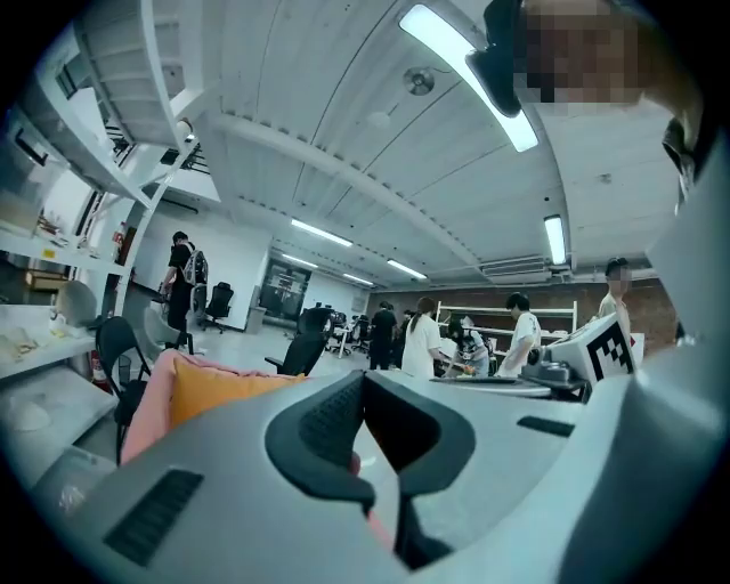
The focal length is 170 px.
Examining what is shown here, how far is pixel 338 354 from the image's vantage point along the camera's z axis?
14.365 feet

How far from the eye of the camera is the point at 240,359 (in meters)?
2.221

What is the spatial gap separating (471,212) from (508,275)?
1.969 m

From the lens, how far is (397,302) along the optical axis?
5344mm

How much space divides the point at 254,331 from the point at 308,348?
166.27 inches

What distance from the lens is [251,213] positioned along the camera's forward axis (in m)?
3.354

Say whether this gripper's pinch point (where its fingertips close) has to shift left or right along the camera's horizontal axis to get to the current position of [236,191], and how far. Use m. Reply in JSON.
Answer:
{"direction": "left", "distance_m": 2.504}

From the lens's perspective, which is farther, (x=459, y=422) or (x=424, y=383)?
(x=424, y=383)

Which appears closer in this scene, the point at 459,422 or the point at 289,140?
the point at 459,422

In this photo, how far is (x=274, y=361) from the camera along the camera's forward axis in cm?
119.8

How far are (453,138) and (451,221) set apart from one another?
1455 mm

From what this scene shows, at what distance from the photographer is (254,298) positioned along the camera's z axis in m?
4.078

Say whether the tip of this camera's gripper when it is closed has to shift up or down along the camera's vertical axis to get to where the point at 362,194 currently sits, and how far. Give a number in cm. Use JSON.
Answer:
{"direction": "up", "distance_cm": 146.5}

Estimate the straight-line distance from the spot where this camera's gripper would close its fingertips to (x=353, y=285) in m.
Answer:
5.054

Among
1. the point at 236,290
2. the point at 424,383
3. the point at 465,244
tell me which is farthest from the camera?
the point at 236,290

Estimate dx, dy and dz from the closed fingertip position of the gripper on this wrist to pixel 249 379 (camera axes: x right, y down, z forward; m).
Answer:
(-0.390, 0.252, 0.363)

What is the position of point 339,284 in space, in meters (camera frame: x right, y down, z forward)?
(-0.713, -0.104, 4.998)

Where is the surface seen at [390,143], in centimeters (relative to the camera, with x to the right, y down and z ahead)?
(28.3, -152.0, 147.4)

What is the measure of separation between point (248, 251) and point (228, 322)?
5.978 feet

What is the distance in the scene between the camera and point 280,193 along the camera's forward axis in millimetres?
2663

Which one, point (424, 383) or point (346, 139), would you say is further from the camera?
point (346, 139)

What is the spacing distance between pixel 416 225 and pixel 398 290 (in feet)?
9.941

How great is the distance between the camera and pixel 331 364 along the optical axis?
3.431 m

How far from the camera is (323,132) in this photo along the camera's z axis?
1.460 meters

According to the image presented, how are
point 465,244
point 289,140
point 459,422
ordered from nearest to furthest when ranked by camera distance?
point 459,422, point 289,140, point 465,244

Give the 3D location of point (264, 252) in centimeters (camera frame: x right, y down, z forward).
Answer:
(-259.8, -92.7, 408.0)

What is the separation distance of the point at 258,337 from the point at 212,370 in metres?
4.040
